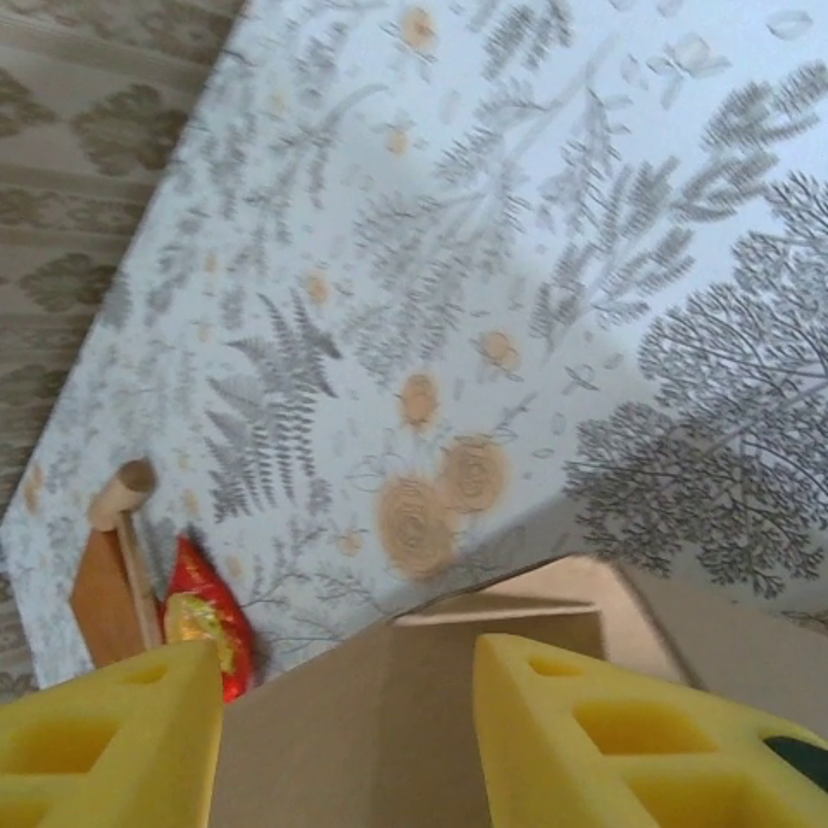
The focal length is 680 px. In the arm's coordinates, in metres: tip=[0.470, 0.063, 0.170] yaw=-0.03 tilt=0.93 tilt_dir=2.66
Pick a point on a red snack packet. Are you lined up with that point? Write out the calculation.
Red snack packet: pixel (202, 608)
Where the gripper would land if lowered vertically: (754, 503)
Gap right in the picture ≈ -0.297 m
Gap up in the picture ≈ -0.109 m
Picture right, in the arm's axes = (cos(yaw), sin(yaw)) = (cos(-0.03), sin(-0.03)) = (1.000, -0.030)
Picture up, in the arm's axes = (-sin(yaw), cos(yaw)) = (0.030, 1.000)
Move = gap right * picture right + gap up * picture up = -0.297 * (1.000, -0.030) + (-0.109) * (0.030, 1.000) = (-0.300, -0.100) m
New position = tip + move = (0.470, 0.063) + (-0.300, -0.100) = (0.170, -0.037) m
Distance to move = sqrt((-0.300)^2 + (-0.100)^2) = 0.316 m
Lined up (within 0.02 m)? 0.316 >= 0.02, so no
